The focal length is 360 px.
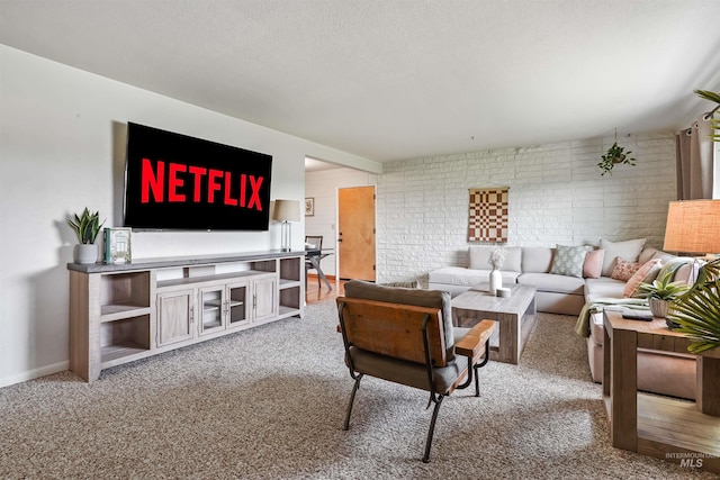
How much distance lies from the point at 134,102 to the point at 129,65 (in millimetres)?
468

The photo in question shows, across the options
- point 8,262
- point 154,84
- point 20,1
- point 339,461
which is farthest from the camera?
point 154,84

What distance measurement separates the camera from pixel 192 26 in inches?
82.8

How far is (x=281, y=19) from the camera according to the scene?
6.66ft

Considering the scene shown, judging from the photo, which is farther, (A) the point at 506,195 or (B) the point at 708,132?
(A) the point at 506,195

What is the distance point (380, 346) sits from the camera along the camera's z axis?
175 cm

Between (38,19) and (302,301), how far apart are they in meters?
3.09

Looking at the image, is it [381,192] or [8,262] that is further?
[381,192]

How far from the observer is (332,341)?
3.30m

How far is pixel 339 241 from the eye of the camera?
725 centimetres

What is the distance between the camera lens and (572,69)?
265cm

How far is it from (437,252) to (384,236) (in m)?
1.05

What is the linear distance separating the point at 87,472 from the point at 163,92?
285cm

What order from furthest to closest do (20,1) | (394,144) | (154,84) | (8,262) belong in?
(394,144) → (154,84) → (8,262) → (20,1)

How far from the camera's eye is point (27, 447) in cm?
170

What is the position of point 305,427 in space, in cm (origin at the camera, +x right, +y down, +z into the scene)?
(-29, 99, 187)

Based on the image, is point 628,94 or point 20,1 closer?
point 20,1

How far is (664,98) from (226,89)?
12.9 ft

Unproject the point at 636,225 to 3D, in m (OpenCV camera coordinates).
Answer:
(3.61, -0.19, 4.64)

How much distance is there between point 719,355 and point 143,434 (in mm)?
2674

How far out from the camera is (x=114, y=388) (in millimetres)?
2342

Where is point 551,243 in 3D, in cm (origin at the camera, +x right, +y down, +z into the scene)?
(278, 5, 516)

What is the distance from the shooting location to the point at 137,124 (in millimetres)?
2902
